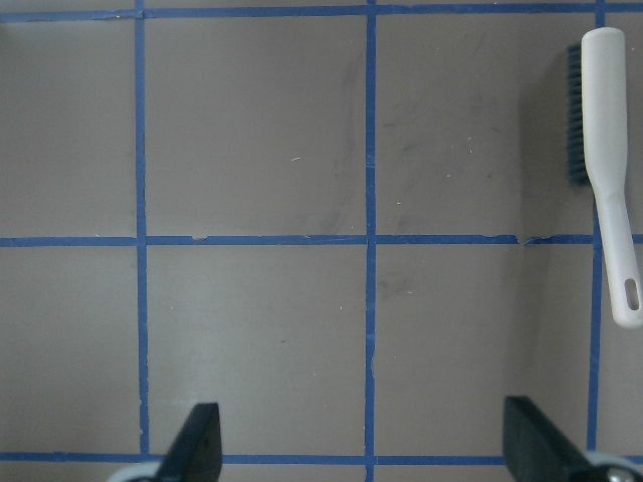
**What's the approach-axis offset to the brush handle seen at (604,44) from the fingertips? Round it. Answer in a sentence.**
Ignoring sideways offset, the brush handle seen at (604,44) is ahead of the fingertips along the gripper's axis by 12 in.

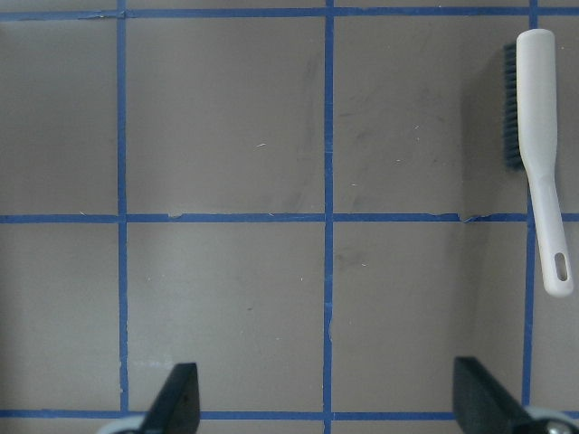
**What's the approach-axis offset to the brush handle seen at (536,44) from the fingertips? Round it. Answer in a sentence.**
Ignoring sideways offset, the brush handle seen at (536,44) is ahead of the fingertips along the gripper's axis by 12 in.

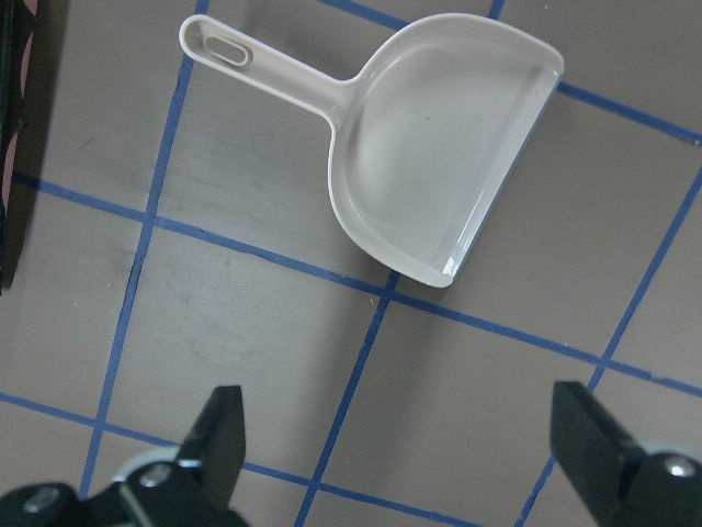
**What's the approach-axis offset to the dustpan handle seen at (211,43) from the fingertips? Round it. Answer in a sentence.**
Ignoring sideways offset, the dustpan handle is ahead of the fingertips along the gripper's axis by 11 in.

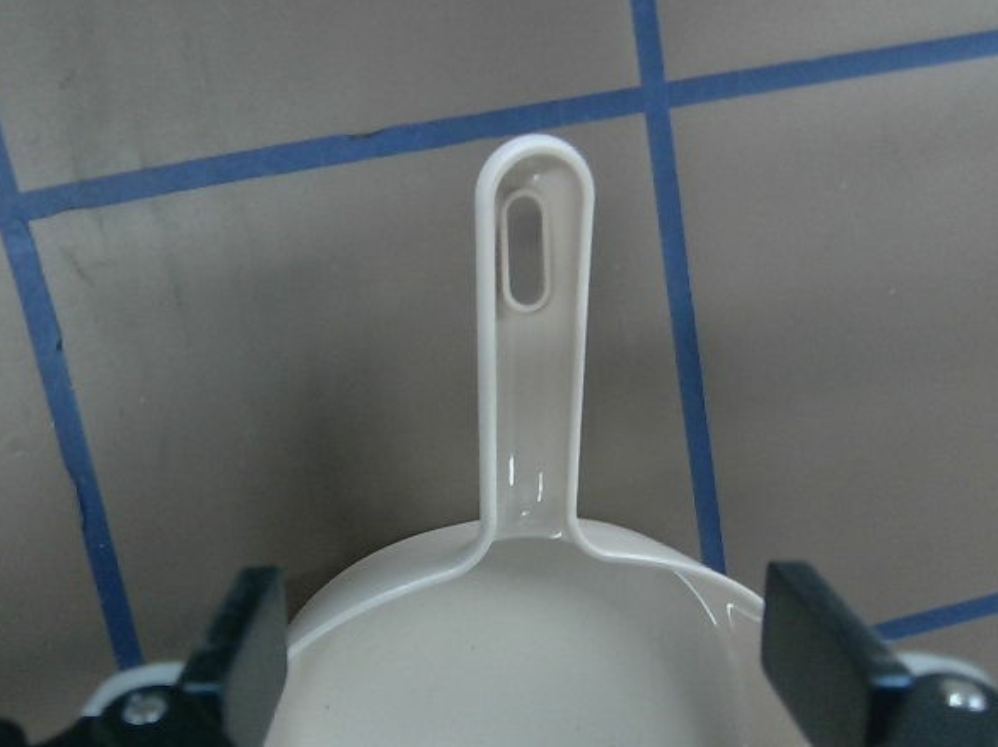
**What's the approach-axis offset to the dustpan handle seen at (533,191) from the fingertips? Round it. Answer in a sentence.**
Ignoring sideways offset, the dustpan handle is ahead of the fingertips along the gripper's axis by 6 in.

